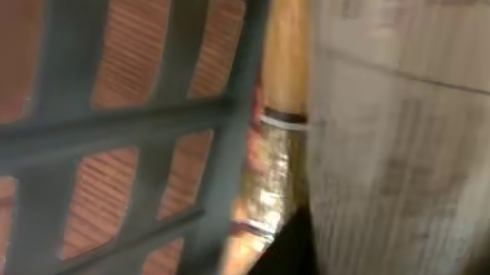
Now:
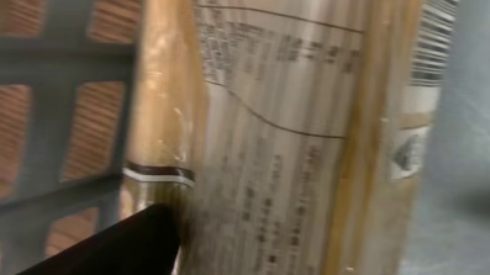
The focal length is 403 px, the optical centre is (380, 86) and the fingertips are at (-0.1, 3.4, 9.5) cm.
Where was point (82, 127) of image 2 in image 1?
[207, 50]
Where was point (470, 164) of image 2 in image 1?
out of view
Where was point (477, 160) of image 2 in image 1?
out of view
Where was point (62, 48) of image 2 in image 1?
out of view
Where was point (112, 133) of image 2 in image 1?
[231, 57]
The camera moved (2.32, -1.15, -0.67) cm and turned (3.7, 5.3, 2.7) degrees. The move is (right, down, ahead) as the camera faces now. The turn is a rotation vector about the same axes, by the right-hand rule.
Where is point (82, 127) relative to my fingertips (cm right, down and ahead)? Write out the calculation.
Match in image 1: (207, 50)
Lens distortion: small
Corrected for the turn = (207, 50) rotated by (-3.7, -5.3, -2.7) degrees = (161, 85)
Parallax in x = 161 − 82 = 79 px
Pixels from centre = 161 − 380 = -219 px
Depth = (focal length × move right − pixels from centre × move ahead) / parallax = (403 × 2.32 − (-219) × (-0.67)) / 79 = (934.96 − 146.73) / 79 = 788.23 / 79 = 10.0 cm
Right of the camera = (x − centre x) × depth / focal length = (82 − 380) × 10.0 / 403 = -7.4 cm
Down from the camera = (y − centre y) × depth / focal length = (127 − 86) × 10.0 / 403 = 1.0 cm
From the fingertips = (right, down, depth) − fingertips = (-7.4, 1.0, 10.0) − (-0.1, 3.4, 9.5) = (-7.3, -2.4, 0.5) cm
If I closed now, would that point be between the fingertips? no
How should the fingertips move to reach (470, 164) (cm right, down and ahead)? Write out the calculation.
Match in image 1: out of view, so can't triangulate
Depth ≈ 11.0 cm
Right of the camera = (x − centre x) × depth / focal length = (470 − 380) × 11.0 / 403 = 2.5 cm
Down from the camera = (y − centre y) × depth / focal length = (164 − 86) × 11.0 / 403 = 2.1 cm
From the fingertips = (right, down, depth) − fingertips = (2.5, 2.1, 11.0) − (-0.1, 3.4, 9.5) = (2.6, -1.3, 1.5) cm
If I closed now, would that point be between the fingertips? no
